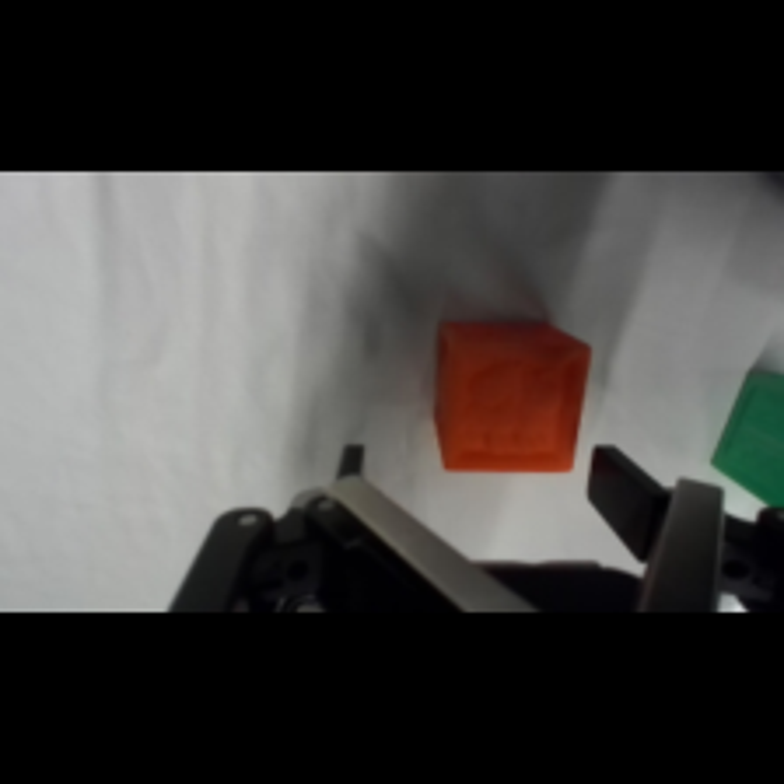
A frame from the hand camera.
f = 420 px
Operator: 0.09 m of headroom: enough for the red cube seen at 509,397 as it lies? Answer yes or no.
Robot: yes
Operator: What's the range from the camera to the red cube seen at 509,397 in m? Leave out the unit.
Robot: 0.172
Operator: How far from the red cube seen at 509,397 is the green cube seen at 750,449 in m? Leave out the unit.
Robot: 0.140
